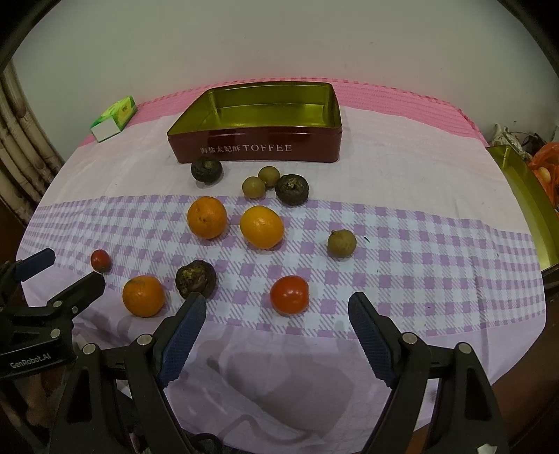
The direct distance between the spot at (100, 293) and the open red TOFFEE tin at pixel (259, 150) works out to 0.230 m.
From the spot at (276, 197) to the spot at (140, 95) it is 0.640 m.
The open red TOFFEE tin at pixel (259, 150) is at a depth of 0.253 m.
Of the spot at (140, 95) and the spot at (100, 293), the more distant from the viewpoint is the spot at (140, 95).
The spot at (229, 340) is at a depth of 0.162 m.
